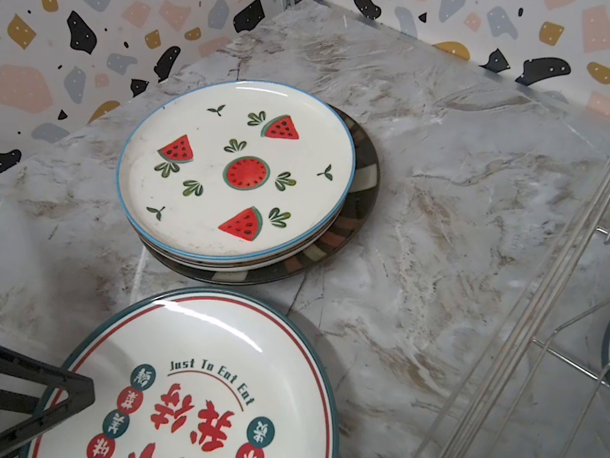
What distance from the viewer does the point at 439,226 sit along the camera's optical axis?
356 millimetres

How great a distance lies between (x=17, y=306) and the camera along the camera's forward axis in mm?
325

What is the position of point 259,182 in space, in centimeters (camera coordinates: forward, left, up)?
(35.4, 4.1, 3.6)

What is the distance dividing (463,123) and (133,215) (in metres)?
0.332

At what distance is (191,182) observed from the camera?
1.161 ft

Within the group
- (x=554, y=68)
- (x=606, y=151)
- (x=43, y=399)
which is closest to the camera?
(x=43, y=399)

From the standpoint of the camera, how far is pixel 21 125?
49.5cm

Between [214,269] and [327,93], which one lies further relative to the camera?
[327,93]

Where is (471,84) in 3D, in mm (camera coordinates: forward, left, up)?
(476, -180, 144)

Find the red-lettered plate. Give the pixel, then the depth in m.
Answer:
(186, 450), 0.244 m

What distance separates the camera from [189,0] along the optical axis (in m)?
0.578

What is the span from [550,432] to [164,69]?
595 mm

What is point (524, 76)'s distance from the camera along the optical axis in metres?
0.498

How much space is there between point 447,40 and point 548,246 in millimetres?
310

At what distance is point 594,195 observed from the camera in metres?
0.368

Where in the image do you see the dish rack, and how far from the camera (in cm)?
[586, 293], 31.0 cm

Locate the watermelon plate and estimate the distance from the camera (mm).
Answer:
(235, 169), 364 mm

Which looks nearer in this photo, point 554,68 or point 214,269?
point 214,269

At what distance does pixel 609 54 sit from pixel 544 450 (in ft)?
1.206

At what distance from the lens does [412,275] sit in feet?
1.072
